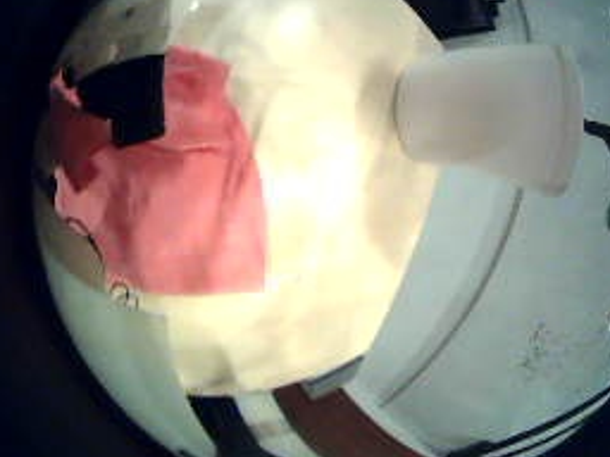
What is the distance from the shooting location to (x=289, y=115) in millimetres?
140

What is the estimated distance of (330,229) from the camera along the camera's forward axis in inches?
8.56

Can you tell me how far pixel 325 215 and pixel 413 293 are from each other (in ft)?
2.80

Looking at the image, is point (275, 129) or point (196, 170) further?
point (275, 129)

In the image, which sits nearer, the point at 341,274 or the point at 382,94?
the point at 382,94

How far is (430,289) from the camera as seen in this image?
710 mm

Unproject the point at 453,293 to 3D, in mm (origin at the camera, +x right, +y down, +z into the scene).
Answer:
(612, 333, 605)

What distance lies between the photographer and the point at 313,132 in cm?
15.5

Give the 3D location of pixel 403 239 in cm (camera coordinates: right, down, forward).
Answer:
(18.0, 2.7, 30.2)

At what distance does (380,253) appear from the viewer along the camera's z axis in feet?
0.94

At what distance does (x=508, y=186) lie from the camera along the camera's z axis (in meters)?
0.36

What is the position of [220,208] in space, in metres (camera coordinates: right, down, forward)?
(-0.066, -0.013, 0.139)

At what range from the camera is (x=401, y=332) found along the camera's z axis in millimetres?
869

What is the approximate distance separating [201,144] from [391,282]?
388 mm

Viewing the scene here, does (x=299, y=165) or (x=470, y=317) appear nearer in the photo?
(x=299, y=165)

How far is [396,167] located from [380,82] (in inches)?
4.75

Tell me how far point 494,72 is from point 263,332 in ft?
1.34

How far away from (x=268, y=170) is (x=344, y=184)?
8.8cm

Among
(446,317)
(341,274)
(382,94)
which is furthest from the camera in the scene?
(446,317)

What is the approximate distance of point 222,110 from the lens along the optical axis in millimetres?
105

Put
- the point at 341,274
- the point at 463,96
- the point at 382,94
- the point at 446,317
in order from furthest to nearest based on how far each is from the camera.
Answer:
the point at 446,317, the point at 341,274, the point at 382,94, the point at 463,96

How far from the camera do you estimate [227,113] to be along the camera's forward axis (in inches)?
4.28

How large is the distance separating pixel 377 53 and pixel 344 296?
1.161 ft
